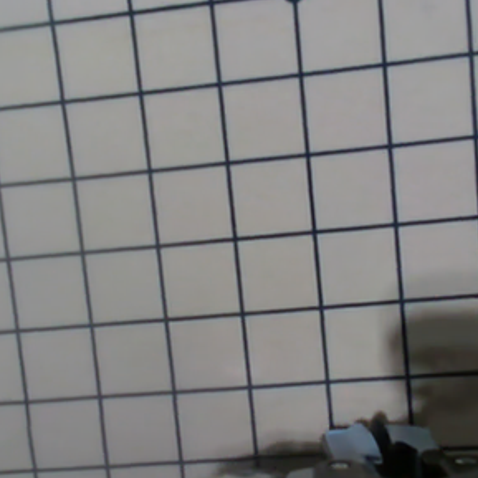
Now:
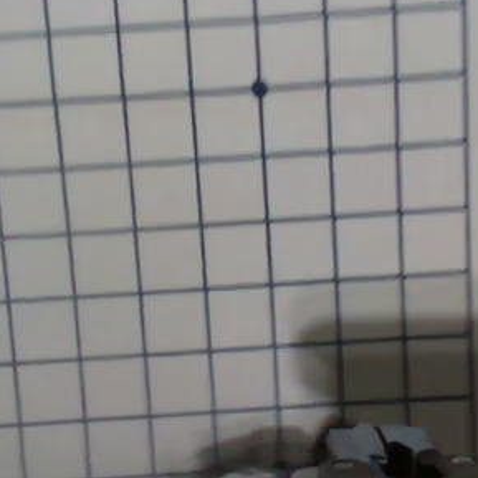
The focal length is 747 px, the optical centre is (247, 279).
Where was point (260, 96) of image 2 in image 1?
[299, 2]
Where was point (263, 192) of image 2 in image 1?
[305, 123]
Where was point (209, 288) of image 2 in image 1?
[241, 243]
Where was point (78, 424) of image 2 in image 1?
[92, 405]
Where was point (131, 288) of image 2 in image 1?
[149, 244]
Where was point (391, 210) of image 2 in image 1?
[467, 141]
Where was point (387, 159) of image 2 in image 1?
[463, 75]
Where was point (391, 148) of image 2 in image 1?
[467, 60]
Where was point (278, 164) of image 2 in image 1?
[323, 87]
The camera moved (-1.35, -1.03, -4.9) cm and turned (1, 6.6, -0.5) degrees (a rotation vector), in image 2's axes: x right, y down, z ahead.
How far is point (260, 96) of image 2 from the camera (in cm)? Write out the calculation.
Match in image 1: (299, 2)
Lens distortion: small
Corrected for the turn = (299, 2) rotated by (-1, -6.6, 0.5) degrees = (215, 17)
Parallax in y = 17 - 96 = -79 px
Pixels from centre = 17 - 279 = -262 px
Depth = (focal length * move down - pixels from centre * move ahead) / parallax = (747 * (-1.03) - (-262) * (-4.9)) / (-79) = (-769.41 - 1283.8) / (-79) = -2053.21 / (-79) = 26.0 cm
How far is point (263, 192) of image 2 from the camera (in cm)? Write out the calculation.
Match in image 1: (305, 123)
Lens distortion: small
Corrected for the turn = (305, 123) rotated by (-1, -6.6, 0.5) degrees = (220, 137)
Parallax in y = 137 - 192 = -55 px
Pixels from centre = 137 - 279 = -142 px
Depth = (focal length * move down - pixels from centre * move ahead) / parallax = (747 * (-1.03) - (-142) * (-4.9)) / (-55) = (-769.41 - 695.8) / (-55) = -1465.21 / (-55) = 26.6 cm
